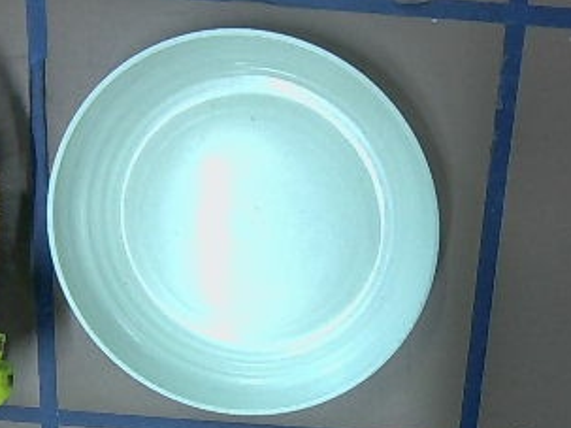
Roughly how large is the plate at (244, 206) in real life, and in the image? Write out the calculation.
Actual size ≈ 19.6 cm
Edge pixels: (48, 221), (438, 221)
Apparent size = 438 - 48 = 390 px
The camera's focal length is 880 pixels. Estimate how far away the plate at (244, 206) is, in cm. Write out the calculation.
Distance from the camera = focal length · actual size / apparent size = 880 · 19.6 / 390 = 44.2 cm
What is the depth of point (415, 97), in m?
0.448
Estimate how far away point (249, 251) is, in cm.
46.4
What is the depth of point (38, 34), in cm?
44.1
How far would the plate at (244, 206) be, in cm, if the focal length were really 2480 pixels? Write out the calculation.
Distance from the camera = focal length · actual size / apparent size = 2480 · 19.6 / 390 = 124.6 cm
